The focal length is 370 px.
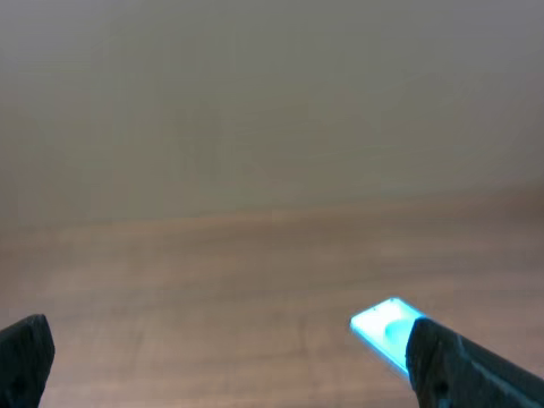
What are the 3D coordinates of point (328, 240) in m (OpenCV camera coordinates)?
(0.080, 0.054, 0.547)

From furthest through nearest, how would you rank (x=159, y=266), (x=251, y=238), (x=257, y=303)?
(x=251, y=238)
(x=159, y=266)
(x=257, y=303)

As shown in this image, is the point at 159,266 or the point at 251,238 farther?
the point at 251,238

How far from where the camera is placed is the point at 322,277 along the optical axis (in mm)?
466

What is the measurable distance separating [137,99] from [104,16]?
12.0cm

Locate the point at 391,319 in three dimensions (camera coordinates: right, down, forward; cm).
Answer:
(11.9, 11.6, 38.2)

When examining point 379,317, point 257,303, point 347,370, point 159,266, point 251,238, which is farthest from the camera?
point 251,238

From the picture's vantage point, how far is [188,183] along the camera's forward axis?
24.13 inches

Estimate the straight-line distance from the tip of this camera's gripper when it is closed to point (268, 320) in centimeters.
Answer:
31.3

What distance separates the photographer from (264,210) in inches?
25.57

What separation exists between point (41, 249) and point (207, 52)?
397 millimetres

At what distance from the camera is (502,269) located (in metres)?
0.475

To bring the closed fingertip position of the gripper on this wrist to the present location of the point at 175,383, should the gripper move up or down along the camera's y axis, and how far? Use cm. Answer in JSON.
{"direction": "down", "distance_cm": 12.6}

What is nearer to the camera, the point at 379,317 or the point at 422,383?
the point at 422,383

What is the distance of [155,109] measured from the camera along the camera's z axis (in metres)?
0.557

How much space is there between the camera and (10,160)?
0.550 metres

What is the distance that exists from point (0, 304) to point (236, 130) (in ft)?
1.327

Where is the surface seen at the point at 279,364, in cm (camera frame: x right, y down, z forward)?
(0.6, 14.7, 33.9)

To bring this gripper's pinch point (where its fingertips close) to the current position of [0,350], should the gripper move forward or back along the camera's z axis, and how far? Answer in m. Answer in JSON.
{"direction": "back", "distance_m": 0.027}

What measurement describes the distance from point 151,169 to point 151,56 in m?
0.176

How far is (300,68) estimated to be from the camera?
568 mm

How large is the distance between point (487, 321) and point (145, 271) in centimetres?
39.9

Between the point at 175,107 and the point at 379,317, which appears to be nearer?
the point at 379,317

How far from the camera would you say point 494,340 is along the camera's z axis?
366 millimetres

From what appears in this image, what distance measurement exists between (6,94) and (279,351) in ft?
1.746

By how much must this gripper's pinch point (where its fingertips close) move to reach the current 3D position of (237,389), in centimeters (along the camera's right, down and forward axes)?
(-2.0, 12.5, 21.8)

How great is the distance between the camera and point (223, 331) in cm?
37.8
